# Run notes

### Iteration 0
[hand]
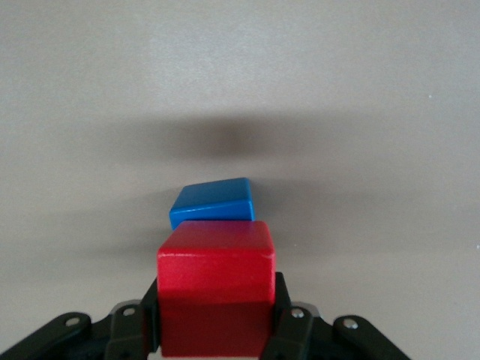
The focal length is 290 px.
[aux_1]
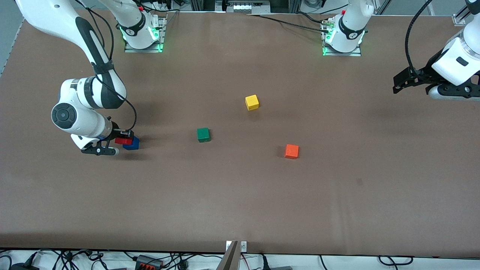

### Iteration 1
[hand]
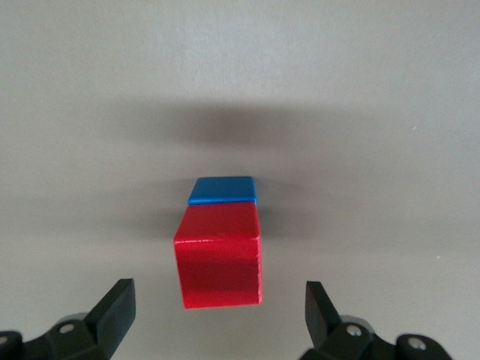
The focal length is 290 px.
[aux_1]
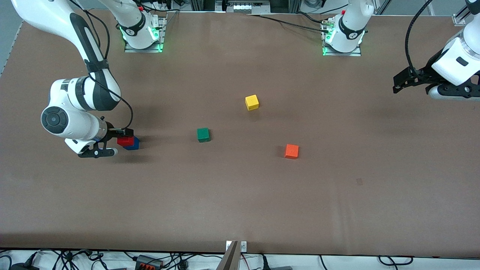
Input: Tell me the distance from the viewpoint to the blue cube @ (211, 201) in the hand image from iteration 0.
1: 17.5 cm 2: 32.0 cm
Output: 1: 17.5 cm
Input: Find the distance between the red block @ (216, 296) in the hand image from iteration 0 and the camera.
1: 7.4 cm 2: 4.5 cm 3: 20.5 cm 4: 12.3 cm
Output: 4: 12.3 cm
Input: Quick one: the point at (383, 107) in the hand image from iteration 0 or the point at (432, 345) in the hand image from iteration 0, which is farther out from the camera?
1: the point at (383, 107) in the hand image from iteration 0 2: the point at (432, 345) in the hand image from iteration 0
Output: 2: the point at (432, 345) in the hand image from iteration 0
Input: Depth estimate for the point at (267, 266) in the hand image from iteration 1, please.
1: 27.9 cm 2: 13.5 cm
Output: 1: 27.9 cm
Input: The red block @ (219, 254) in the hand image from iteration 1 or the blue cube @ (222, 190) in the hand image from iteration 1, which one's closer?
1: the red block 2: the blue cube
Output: 1: the red block
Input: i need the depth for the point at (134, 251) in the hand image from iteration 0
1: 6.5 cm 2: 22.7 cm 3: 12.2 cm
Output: 2: 22.7 cm
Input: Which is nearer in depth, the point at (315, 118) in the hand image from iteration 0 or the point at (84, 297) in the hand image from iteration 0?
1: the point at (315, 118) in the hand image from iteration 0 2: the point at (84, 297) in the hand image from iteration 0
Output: 1: the point at (315, 118) in the hand image from iteration 0
